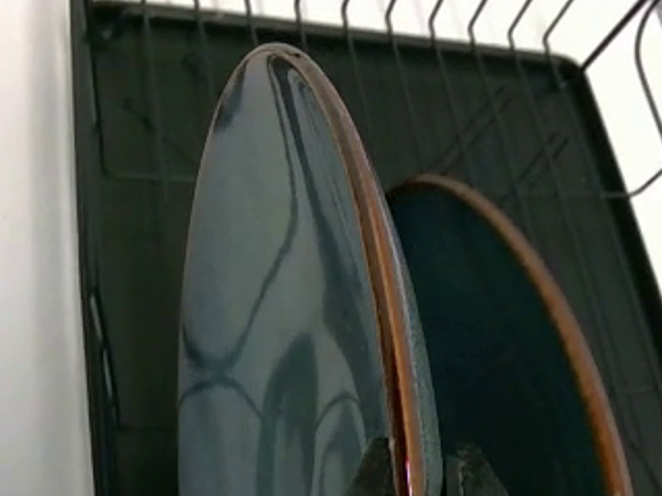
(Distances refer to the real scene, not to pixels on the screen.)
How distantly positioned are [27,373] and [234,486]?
0.608ft

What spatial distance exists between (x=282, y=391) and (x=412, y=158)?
293mm

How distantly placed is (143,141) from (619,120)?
32.0cm

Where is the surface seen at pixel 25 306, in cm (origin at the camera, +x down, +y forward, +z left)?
(2.9, 39.8, 14.0)

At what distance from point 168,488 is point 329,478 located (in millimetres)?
185

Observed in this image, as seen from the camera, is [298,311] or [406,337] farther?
[298,311]

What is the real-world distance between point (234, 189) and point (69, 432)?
197 millimetres

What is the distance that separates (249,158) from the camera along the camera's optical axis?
21.8 centimetres

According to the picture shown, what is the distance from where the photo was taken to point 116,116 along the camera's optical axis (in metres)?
0.43

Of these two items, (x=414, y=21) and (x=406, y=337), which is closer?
(x=406, y=337)

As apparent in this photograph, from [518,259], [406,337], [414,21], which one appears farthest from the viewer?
[414,21]

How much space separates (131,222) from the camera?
0.40 m

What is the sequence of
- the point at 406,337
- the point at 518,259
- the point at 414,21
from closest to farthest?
the point at 406,337 < the point at 518,259 < the point at 414,21

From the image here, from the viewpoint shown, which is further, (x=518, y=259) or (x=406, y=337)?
(x=518, y=259)

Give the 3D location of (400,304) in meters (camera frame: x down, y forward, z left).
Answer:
(0.009, 0.129, -0.011)

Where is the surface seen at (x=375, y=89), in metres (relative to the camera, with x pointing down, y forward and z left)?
(-0.092, 0.491, -0.028)

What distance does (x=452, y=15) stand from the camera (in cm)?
57.1

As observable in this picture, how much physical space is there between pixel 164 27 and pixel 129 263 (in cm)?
14.3

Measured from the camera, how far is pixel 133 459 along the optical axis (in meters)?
0.34

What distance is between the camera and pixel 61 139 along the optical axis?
17.73 inches

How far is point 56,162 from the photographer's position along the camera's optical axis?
0.44 m

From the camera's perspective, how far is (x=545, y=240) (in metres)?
0.47

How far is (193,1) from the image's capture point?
52.0 cm
